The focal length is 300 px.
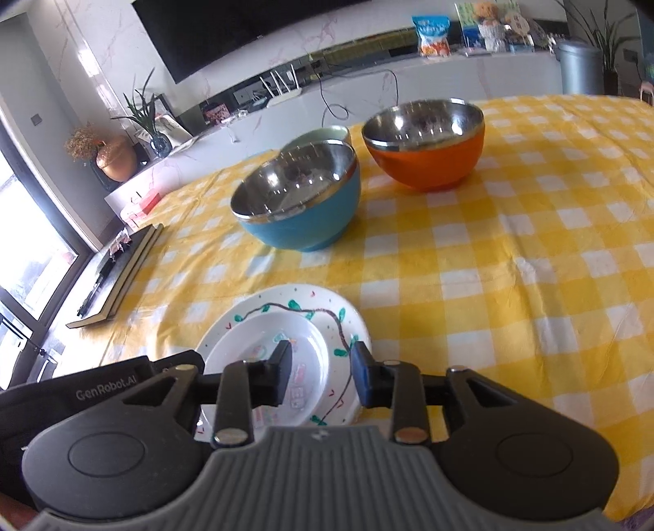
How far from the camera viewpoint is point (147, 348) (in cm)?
28.0

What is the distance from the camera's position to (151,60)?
1286mm

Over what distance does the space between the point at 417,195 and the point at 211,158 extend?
5.224 ft

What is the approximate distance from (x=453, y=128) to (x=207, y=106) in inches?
71.58

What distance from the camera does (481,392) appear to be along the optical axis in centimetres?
7.4

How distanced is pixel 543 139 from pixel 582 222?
16.5cm

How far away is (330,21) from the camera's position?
45.70 inches

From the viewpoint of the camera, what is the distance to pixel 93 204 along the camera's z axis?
1.88 meters

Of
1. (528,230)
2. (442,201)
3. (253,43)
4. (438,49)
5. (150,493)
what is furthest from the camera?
(253,43)

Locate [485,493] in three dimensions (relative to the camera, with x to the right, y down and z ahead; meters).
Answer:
(0.028, 0.038, 0.037)

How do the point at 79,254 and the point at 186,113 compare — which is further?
the point at 79,254

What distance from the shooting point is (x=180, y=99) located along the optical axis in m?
1.53

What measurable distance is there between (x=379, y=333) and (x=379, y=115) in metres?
0.23

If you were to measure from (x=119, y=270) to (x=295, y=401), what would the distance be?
0.38m

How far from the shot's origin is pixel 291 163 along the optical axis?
0.30 m

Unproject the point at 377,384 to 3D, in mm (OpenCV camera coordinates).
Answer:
(17, 34, 89)

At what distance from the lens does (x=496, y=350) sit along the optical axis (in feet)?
0.53

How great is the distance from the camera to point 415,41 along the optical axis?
120.8 centimetres

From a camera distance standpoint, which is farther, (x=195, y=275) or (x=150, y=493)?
(x=195, y=275)

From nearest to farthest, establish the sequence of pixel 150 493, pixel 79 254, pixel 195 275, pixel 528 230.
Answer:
pixel 150 493 < pixel 528 230 < pixel 195 275 < pixel 79 254

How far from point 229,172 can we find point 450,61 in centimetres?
120.3

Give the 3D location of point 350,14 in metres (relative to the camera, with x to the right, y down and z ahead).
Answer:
(0.139, -1.315, 1.120)

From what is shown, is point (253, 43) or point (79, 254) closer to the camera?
point (253, 43)
